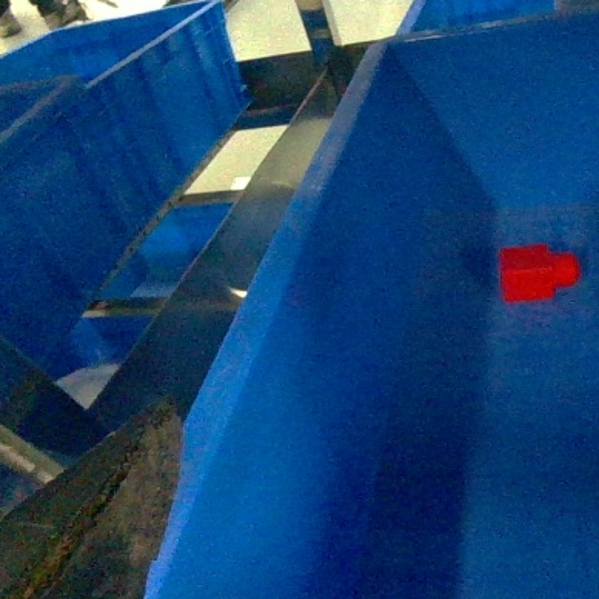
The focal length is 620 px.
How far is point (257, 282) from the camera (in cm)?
27.6
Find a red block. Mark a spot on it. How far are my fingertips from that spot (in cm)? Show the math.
Where the fingertips would meet: at (438, 421), depth: about 10.1 cm
Red block: at (539, 271), depth: about 45.9 cm
Ahead = object depth - fingertip depth = 45.9 - 10.1 = 35.8 cm
Right of the fingertips: about 10.7 cm
Down from the fingertips: about -3.1 cm
Distance = sqrt(ahead^2 + right^2 + down^2) = sqrt(35.8^2 + 10.7^2 + (-3.1)^2) = 37.5 cm
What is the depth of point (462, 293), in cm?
49.5
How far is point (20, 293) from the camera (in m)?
0.510
